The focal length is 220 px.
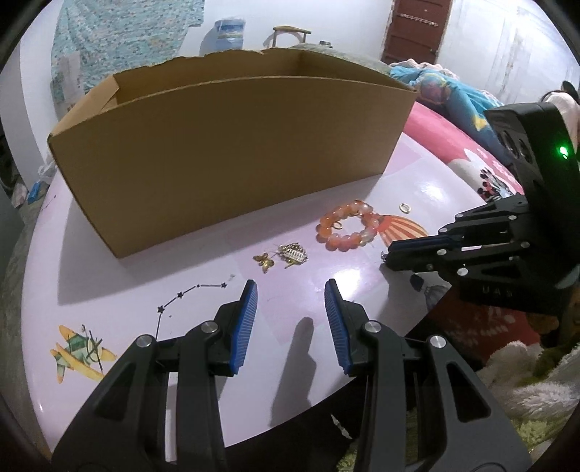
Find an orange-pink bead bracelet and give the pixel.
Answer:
(348,225)

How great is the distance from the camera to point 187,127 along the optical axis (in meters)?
0.102

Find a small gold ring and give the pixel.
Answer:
[405,208]

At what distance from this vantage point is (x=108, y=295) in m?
0.120

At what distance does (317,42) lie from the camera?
1.761 m

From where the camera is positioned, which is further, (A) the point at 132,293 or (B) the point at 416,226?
(B) the point at 416,226

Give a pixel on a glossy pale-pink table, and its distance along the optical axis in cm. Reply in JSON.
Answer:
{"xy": [108, 276], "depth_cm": 12.9}

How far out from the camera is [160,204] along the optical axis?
0.428ft

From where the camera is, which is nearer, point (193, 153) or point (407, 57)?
point (193, 153)

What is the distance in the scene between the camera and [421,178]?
26.1cm

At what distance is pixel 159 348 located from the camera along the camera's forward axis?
0.063 meters

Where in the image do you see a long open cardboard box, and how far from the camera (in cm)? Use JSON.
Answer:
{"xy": [224, 153], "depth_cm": 12.9}

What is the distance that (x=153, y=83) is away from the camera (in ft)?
0.679

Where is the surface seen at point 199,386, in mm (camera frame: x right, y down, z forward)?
(-26, 44, 48)

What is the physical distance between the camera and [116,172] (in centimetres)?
9.5

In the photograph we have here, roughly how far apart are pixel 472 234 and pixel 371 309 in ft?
0.327

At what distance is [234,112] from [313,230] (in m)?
0.112

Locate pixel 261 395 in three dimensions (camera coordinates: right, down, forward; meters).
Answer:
(-0.018, 0.095, 0.103)

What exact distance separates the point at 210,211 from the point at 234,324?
10.5cm

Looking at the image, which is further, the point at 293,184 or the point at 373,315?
the point at 293,184

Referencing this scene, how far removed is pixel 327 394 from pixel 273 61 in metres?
0.400
